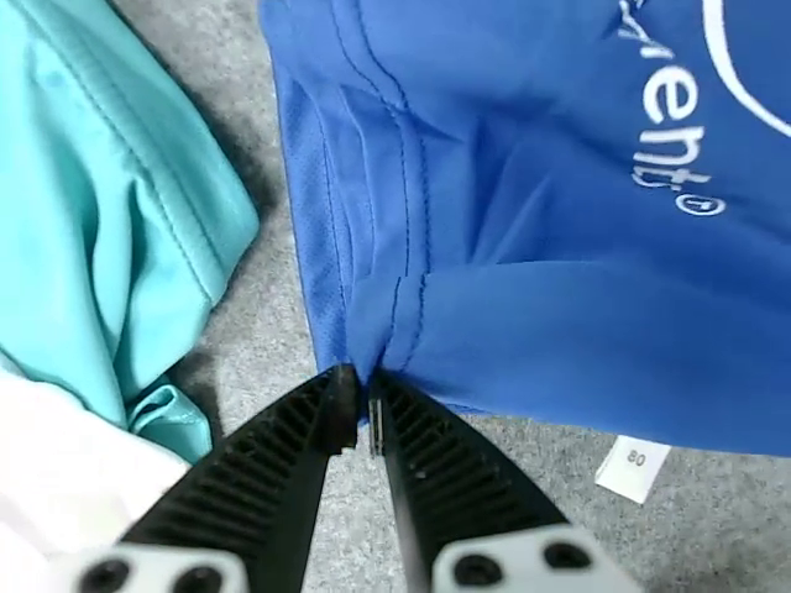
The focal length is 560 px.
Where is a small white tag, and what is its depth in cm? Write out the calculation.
Position in the image: (633, 466)
Opposite edges: (609, 453), (656, 476)
Size in the image = sqrt((656 - 609)^2 + (476 - 453)^2) = 52 px
Physical size: about 2.0 cm
Distance = focal length * physical size / size in the image = 560 * 2.0 / 52 = 21.5 cm
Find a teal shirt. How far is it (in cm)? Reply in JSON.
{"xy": [111, 211], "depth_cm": 15.5}
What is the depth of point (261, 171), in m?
0.179
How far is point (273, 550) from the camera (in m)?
0.081
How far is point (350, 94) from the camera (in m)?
0.146
